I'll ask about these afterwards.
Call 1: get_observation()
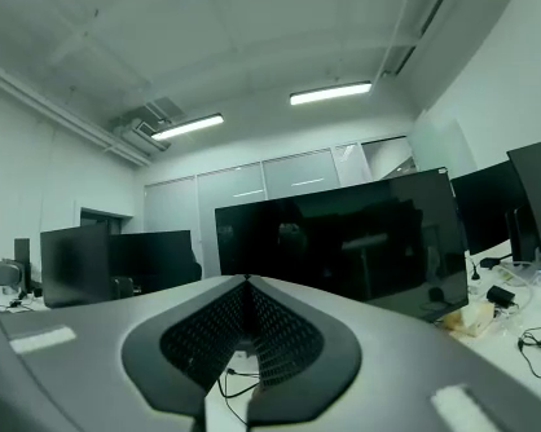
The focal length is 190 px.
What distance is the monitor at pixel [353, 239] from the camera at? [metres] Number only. 0.43
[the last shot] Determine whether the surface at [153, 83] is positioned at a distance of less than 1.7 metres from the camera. no
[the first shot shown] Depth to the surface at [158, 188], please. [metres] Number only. 3.26
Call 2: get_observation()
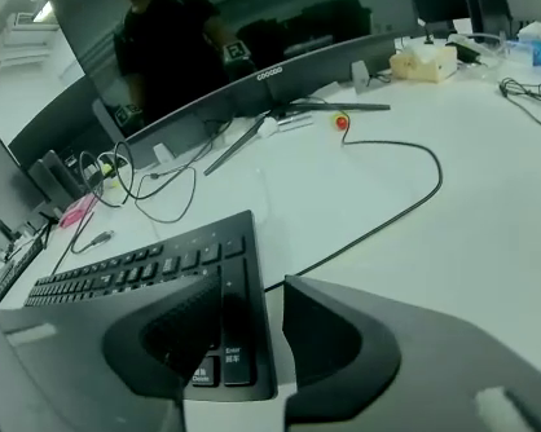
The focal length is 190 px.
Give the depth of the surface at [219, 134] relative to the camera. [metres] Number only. 0.42
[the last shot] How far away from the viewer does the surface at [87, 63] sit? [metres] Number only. 0.19
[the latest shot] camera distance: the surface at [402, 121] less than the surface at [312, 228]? no
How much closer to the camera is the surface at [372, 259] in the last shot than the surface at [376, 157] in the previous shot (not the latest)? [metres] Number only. 2.78
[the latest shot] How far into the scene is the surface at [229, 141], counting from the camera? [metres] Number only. 0.39
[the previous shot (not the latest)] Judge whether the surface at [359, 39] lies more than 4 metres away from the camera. no
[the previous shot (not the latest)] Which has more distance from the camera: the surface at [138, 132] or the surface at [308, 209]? surface at [138, 132]
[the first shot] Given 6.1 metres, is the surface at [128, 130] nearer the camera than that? yes
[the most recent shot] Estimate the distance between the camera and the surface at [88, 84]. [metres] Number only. 0.51
